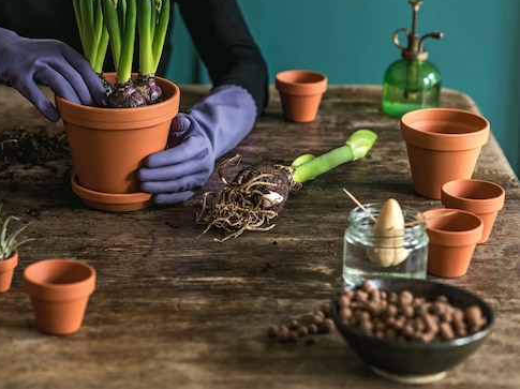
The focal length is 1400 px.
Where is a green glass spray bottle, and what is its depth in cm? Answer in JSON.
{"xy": [412, 73], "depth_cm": 220.3}
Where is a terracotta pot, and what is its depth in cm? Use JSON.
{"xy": [116, 146], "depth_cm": 177.3}
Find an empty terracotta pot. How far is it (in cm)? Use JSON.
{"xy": [442, 146], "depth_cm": 183.0}
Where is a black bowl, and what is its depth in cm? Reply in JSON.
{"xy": [415, 350], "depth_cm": 139.7}
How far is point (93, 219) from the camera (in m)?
1.786
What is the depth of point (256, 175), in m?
1.770
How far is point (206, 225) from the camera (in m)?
1.766
